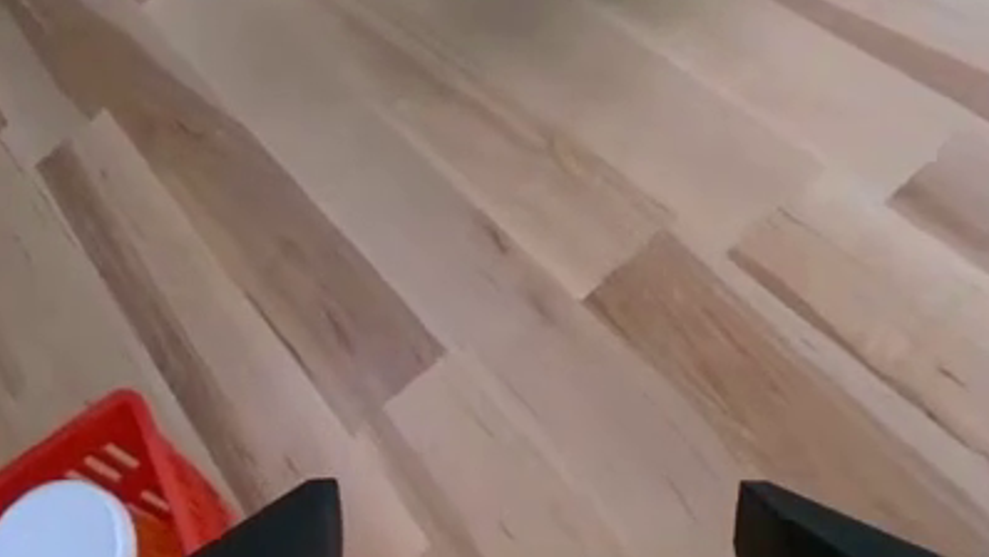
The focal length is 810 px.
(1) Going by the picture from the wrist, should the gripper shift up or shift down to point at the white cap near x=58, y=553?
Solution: down
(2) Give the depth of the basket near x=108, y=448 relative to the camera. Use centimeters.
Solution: 24.2 cm
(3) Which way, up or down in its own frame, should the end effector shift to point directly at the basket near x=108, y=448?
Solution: down
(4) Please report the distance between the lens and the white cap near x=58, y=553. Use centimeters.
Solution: 20.5 cm
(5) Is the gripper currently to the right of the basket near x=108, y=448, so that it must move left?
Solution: yes
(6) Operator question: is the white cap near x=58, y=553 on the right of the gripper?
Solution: no
